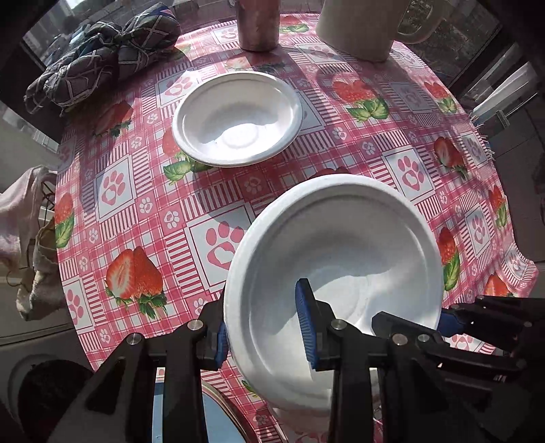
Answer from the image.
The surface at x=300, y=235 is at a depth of 118mm.
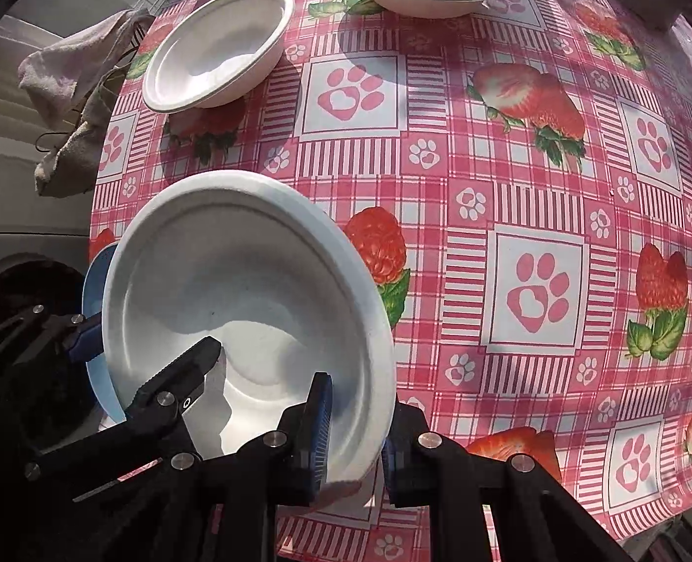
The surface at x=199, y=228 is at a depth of 110mm.
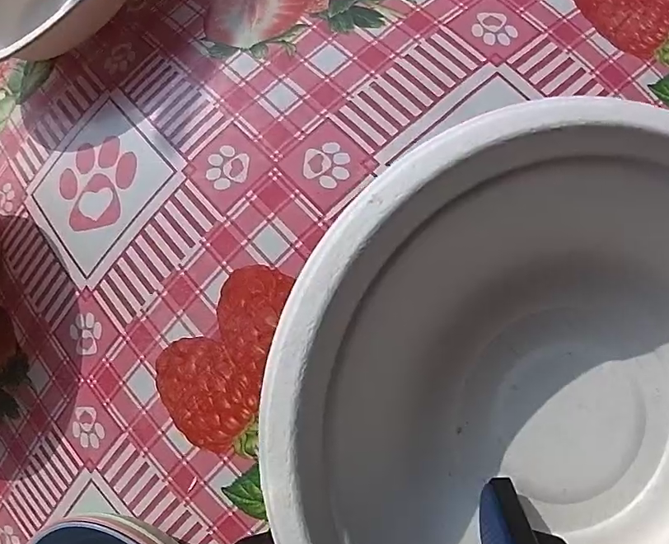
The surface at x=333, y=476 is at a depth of 92mm.
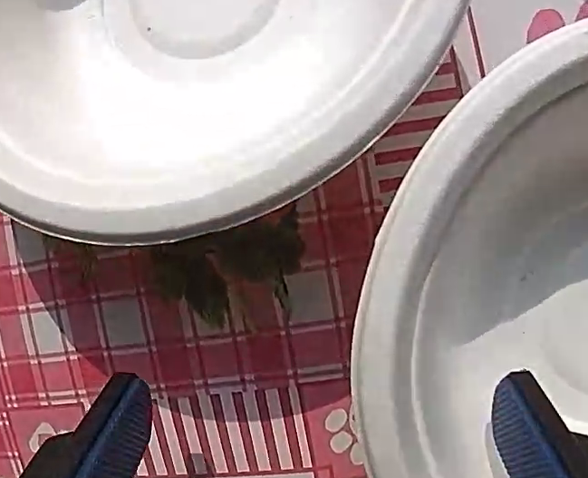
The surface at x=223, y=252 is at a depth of 143mm.
